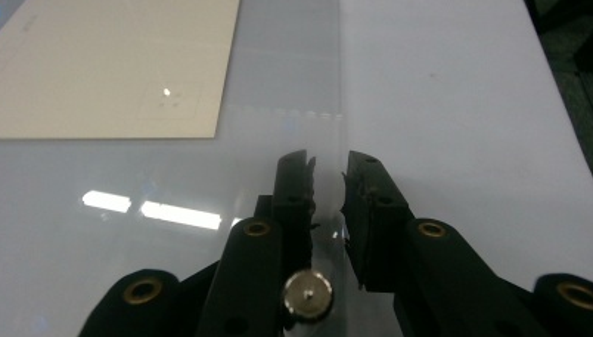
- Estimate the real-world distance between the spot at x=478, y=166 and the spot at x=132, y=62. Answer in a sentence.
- Measured in 3D, the distance from the spot at x=478, y=166 to the spot at x=132, y=62 is 189 mm.
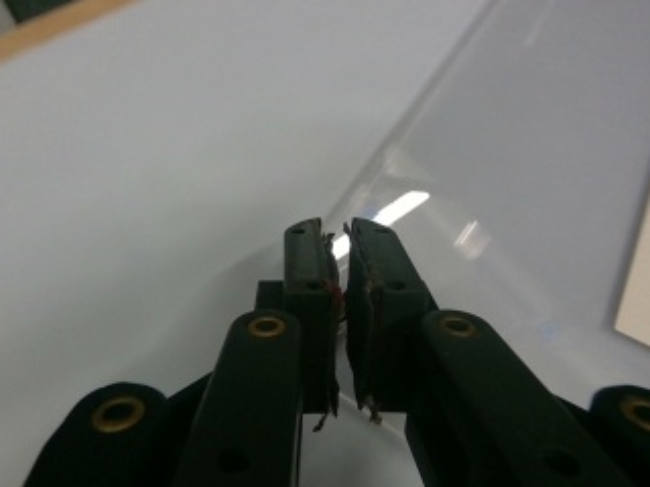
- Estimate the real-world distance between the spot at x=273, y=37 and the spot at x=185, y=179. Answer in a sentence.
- Measured in 3D, the distance from the spot at x=273, y=37 to the spot at x=185, y=179 is 70 mm.
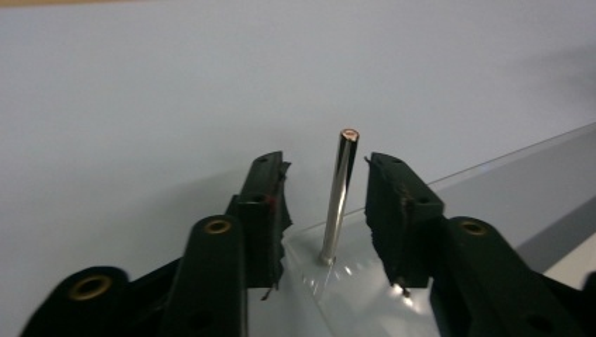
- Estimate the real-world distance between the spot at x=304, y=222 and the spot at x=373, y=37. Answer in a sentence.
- Measured in 3D, the distance from the spot at x=304, y=222 to the spot at x=373, y=37 is 157 mm.
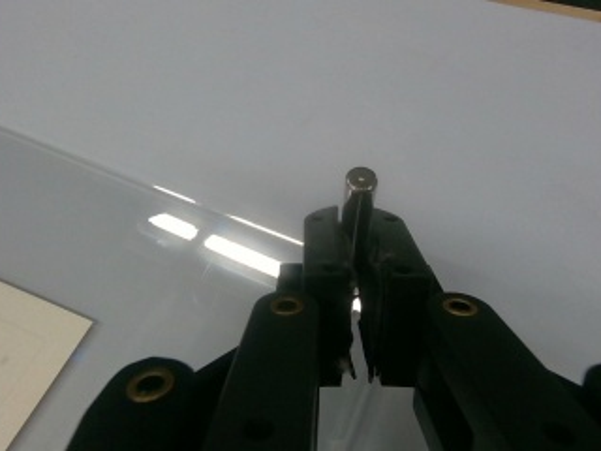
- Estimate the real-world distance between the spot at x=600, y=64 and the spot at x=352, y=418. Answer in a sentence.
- Measured in 3D, the distance from the spot at x=600, y=64 to the spot at x=352, y=418 is 198 mm.
